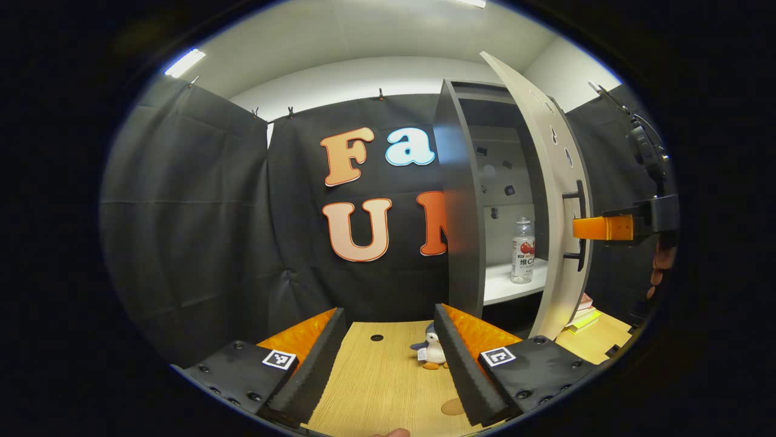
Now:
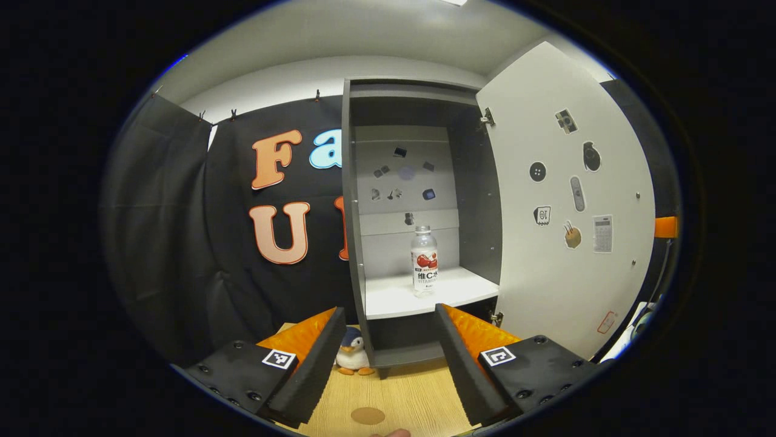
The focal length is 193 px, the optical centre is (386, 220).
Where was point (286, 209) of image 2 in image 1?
[366, 205]
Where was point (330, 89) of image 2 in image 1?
[391, 88]
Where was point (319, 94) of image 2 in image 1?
[382, 93]
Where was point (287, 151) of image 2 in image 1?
[360, 148]
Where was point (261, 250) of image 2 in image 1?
[335, 248]
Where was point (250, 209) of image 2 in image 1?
[323, 207]
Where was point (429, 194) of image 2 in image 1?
[510, 190]
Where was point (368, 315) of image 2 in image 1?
[483, 302]
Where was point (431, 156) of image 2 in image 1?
[508, 155]
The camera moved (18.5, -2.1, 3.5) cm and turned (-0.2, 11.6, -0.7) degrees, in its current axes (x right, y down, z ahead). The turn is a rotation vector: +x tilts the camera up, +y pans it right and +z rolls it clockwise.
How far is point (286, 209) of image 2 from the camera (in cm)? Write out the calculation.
Match in image 1: (366, 205)
Lens distortion: too large to triangulate
Depth by eye ≈ 77.5 cm
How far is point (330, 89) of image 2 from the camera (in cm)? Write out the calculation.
Match in image 1: (391, 88)
Lens distortion: too large to triangulate
Depth by eye ≈ 83.4 cm
